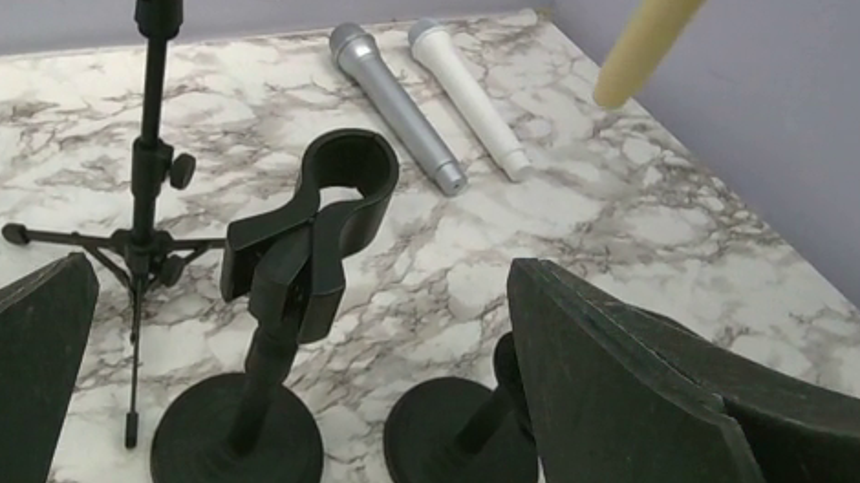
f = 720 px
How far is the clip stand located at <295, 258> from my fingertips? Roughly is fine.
14 centimeters.
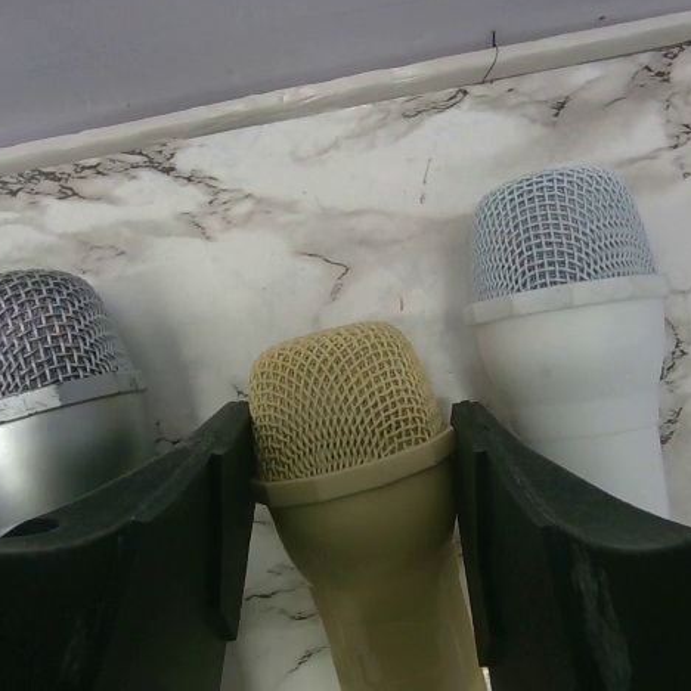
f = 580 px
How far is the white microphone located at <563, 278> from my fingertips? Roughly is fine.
6 centimeters.
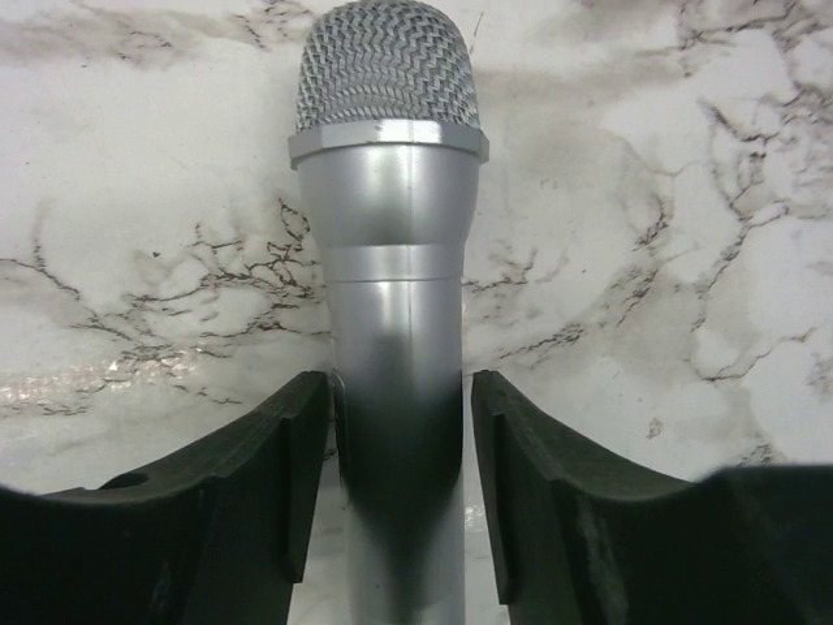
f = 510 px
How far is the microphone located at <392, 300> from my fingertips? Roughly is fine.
4 centimeters.
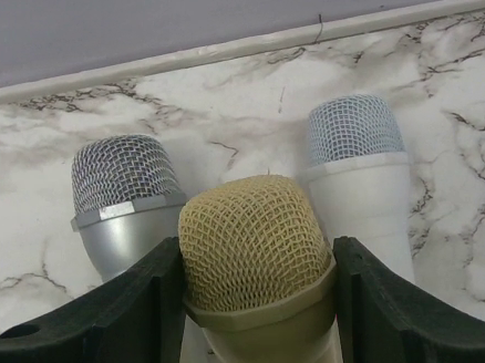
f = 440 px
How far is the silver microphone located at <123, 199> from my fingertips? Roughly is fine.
6 centimeters.
